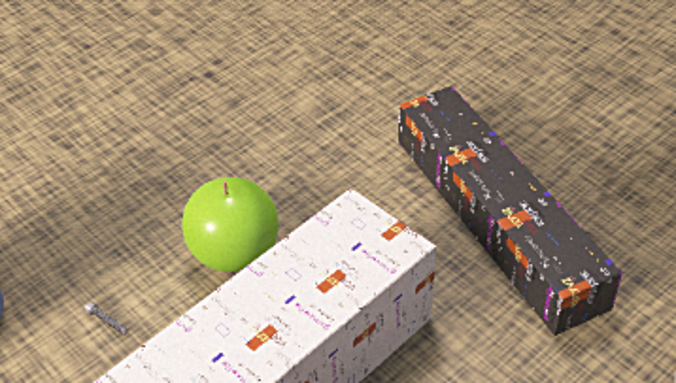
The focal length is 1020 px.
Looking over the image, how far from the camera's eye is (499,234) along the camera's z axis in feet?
2.089

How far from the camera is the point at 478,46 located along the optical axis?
31.97 inches

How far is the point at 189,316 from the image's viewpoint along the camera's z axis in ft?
1.797

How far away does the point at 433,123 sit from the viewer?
0.695m

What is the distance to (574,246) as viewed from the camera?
61.7cm

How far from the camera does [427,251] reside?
1.887 feet

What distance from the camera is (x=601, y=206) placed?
689 millimetres
